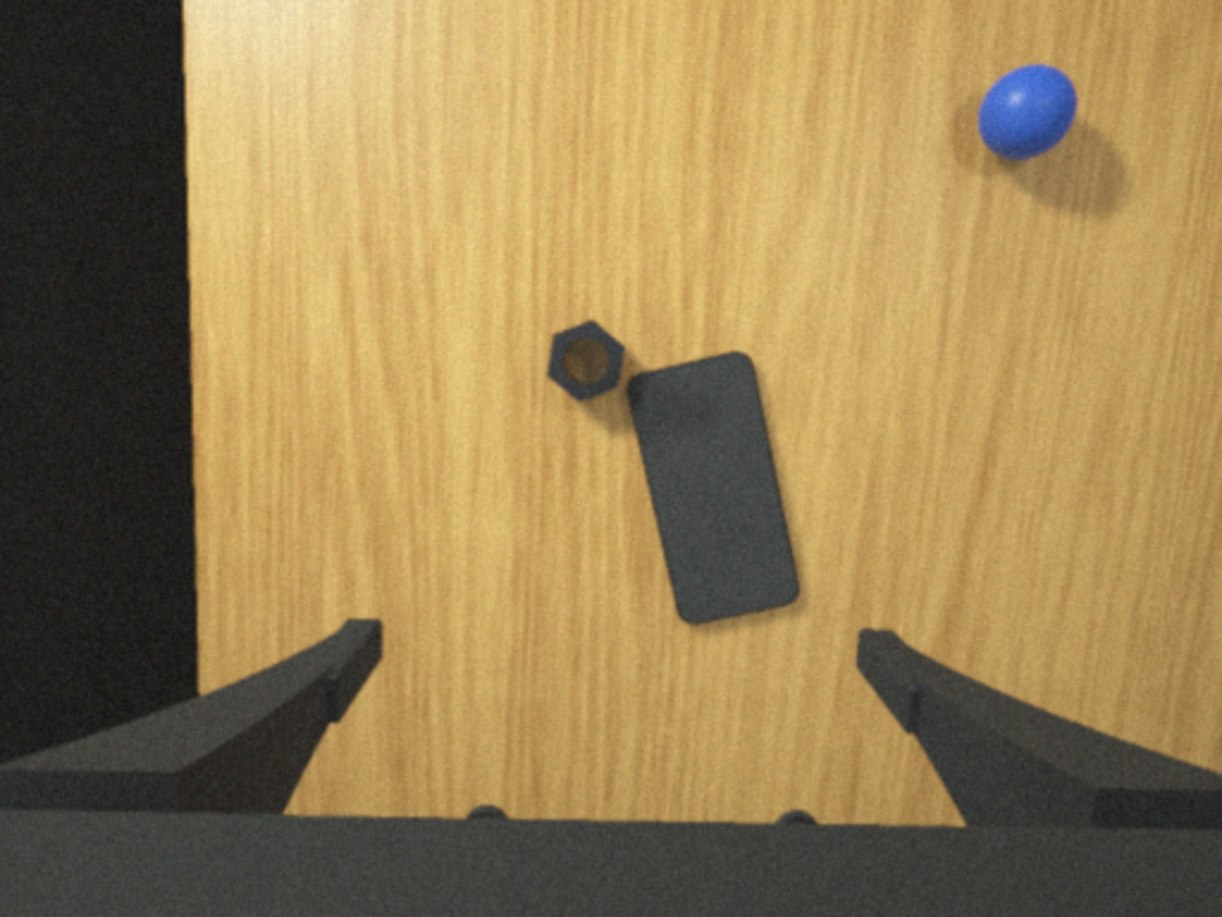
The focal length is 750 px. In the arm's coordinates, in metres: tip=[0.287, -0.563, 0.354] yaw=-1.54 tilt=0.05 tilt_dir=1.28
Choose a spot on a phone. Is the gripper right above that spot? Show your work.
Phone: at (714, 488)
Where the gripper would land: (633, 458)
Error right in the picture ≈ 0.046 m
Error up in the picture ≈ -0.013 m
Picture right, in the arm's axes = (cos(yaw), sin(yaw)) = (cos(-1.54), sin(-1.54)) = (0.031, -1.000)
Picture up, in the arm's axes = (-sin(yaw), cos(yaw)) = (1.000, 0.031)
Move = error right * picture right + error up * picture up = 0.046 * (0.031, -1.000) + (-0.013) * (1.000, 0.031) = (-0.012, -0.046) m
New position = tip + move = (0.287, -0.563) + (-0.012, -0.046) = (0.275, -0.609) m
Distance to move = sqrt((-0.012)^2 + (-0.046)^2) = 0.048 m
Lined up (within 0.02 m)? 0.048 >= 0.02, so no
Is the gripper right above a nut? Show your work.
Nut: at (569, 378)
Where the gripper would land: (633, 458)
Error right in the picture ≈ -0.036 m
Error up in the picture ≈ 0.045 m
Picture right, in the arm's axes = (cos(yaw), sin(yaw)) = (cos(-1.54), sin(-1.54)) = (0.031, -1.000)
Picture up, in the arm's axes = (-sin(yaw), cos(yaw)) = (1.000, 0.031)
Move = error right * picture right + error up * picture up = -0.036 * (0.031, -1.000) + 0.045 * (1.000, 0.031) = (0.044, 0.037) m
New position = tip + move = (0.287, -0.563) + (0.044, 0.037) = (0.331, -0.526) m
Distance to move = sqrt(0.044^2 + 0.037^2) = 0.057 m
Lined up (within 0.02 m)? 0.057 >= 0.02, so no
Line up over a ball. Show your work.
Ball: at (1027, 113)
Where the gripper would land: (633, 458)
Error right in the picture ≈ 0.180 m
Error up in the picture ≈ 0.177 m
Picture right, in the arm's axes = (cos(yaw), sin(yaw)) = (cos(-1.54), sin(-1.54)) = (0.031, -1.000)
Picture up, in the arm's axes = (-sin(yaw), cos(yaw)) = (1.000, 0.031)
Move = error right * picture right + error up * picture up = 0.180 * (0.031, -1.000) + 0.177 * (1.000, 0.031) = (0.183, -0.175) m
New position = tip + move = (0.287, -0.563) + (0.183, -0.175) = (0.470, -0.738) m
Distance to move = sqrt(0.183^2 + (-0.175)^2) = 0.253 m
Lined up to begin with (within 0.02 m)? 0.253 >= 0.02, so no
